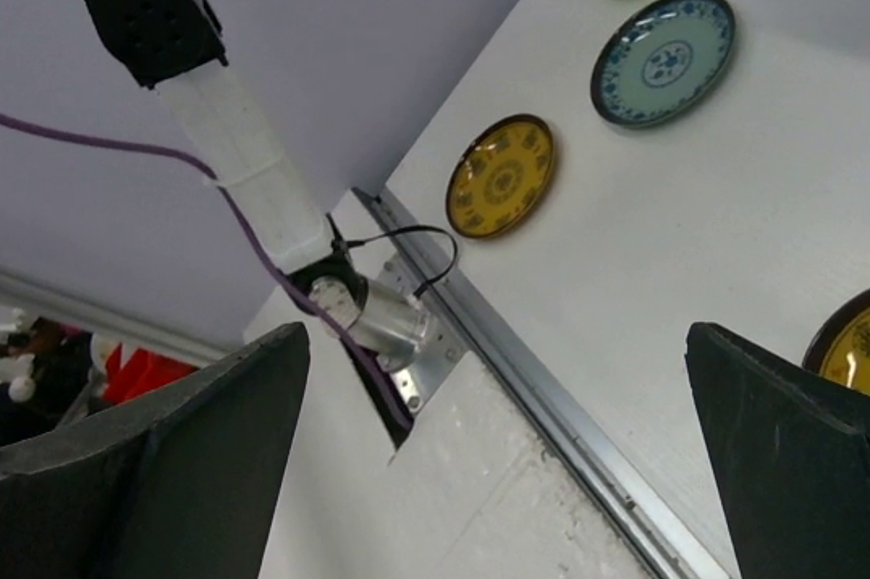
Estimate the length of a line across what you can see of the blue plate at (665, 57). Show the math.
Real size ~ 14.6 cm
Opposite edges: (595, 105), (733, 13)
Apparent size = sqrt((733 - 595)**2 + (105 - 13)**2) = 166 px
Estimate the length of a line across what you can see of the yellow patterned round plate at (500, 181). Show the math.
Real size ~ 14.7 cm
Opposite edges: (453, 226), (549, 130)
Apparent size = sqrt((549 - 453)**2 + (226 - 130)**2) = 136 px
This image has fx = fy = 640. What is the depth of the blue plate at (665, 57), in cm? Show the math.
Distance from the camera = focal length * real size / apparent size = 640 * 14.6 / 166 = 56.3 cm
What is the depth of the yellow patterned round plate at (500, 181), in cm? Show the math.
Distance from the camera = focal length * real size / apparent size = 640 * 14.7 / 136 = 69.2 cm
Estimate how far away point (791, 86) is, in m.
0.50
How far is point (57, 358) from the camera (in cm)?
145.7
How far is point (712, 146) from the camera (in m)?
0.52
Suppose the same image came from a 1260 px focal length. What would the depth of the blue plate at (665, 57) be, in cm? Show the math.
Distance from the camera = focal length * real size / apparent size = 1260 * 14.6 / 166 = 110.8 cm
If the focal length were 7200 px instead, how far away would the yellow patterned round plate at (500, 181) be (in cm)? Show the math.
Distance from the camera = focal length * real size / apparent size = 7200 * 14.7 / 136 = 778.2 cm
